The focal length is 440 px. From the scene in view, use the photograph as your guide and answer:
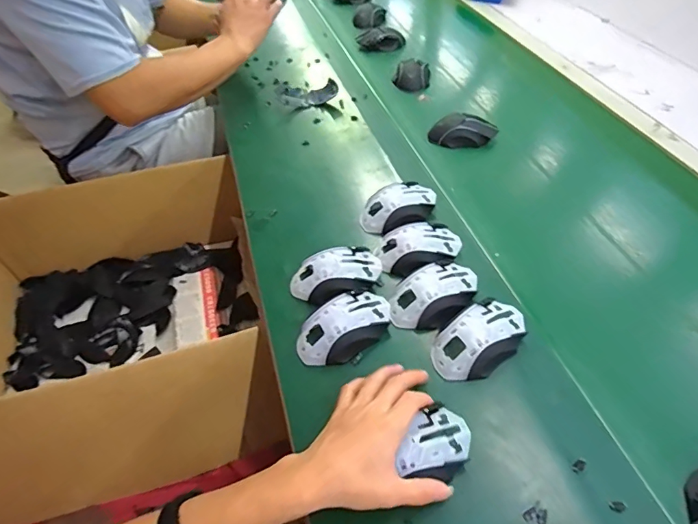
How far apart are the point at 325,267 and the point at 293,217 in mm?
155

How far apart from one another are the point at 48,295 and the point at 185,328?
0.284 meters

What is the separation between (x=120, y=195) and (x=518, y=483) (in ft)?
2.665

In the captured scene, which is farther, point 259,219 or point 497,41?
point 497,41

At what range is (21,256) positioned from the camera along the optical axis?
85.6 cm

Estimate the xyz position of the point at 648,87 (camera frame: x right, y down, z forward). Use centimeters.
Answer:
(61.2, -35.6, 86.2)

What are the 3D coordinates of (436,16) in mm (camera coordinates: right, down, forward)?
(307, -855, 1525)

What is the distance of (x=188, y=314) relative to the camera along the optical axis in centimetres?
85.6

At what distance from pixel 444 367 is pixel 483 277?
0.475 ft

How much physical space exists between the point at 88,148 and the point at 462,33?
120.0 cm

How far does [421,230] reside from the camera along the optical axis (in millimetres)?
582

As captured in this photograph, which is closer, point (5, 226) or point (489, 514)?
point (489, 514)

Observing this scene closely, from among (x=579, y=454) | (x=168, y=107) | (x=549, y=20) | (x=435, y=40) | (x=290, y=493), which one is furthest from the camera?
(x=435, y=40)

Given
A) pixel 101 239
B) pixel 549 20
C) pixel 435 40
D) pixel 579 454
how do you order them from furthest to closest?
pixel 435 40 → pixel 549 20 → pixel 101 239 → pixel 579 454

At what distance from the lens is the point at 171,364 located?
566 millimetres

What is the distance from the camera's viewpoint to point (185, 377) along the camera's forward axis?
1.891 feet

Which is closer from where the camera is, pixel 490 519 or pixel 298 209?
pixel 490 519

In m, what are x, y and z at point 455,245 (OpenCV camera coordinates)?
(0.142, -0.022, 0.575)

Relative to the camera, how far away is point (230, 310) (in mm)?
867

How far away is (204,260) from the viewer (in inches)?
37.09

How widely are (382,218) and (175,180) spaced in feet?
1.499

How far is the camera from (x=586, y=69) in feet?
3.018

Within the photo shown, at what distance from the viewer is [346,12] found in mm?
1223
